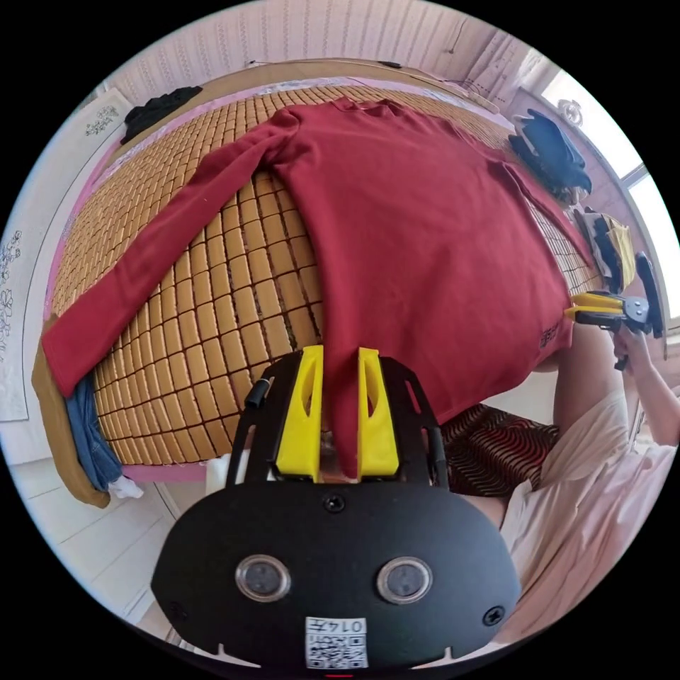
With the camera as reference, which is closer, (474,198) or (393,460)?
(393,460)

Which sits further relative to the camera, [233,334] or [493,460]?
[493,460]

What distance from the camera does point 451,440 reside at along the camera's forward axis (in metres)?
0.385

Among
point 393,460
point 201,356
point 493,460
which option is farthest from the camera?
point 493,460

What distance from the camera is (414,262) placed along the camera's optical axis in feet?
0.584

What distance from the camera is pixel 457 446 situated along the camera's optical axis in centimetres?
35.8

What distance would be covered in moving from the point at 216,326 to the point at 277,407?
136mm

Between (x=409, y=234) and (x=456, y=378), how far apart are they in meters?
0.154

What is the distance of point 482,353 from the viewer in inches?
7.10

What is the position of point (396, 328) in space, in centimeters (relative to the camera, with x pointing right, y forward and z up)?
(4.9, 17.8, 1.7)

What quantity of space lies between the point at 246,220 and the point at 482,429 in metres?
0.545

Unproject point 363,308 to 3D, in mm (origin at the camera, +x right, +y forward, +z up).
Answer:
(18, 179, 35)

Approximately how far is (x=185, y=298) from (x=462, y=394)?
305 millimetres

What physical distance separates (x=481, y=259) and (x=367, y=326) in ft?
0.532

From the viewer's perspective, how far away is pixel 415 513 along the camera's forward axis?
4.2 centimetres

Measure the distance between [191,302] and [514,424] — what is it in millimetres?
560

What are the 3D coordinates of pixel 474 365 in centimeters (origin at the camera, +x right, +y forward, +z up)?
(13.7, 18.0, -1.9)

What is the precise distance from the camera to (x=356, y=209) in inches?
7.00

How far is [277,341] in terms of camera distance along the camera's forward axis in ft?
0.564

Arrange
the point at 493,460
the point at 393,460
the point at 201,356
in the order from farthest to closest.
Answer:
the point at 493,460 → the point at 201,356 → the point at 393,460

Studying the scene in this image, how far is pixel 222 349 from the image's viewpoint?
16.9 cm

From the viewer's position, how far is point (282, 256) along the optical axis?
0.178 metres

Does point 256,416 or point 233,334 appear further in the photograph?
point 233,334
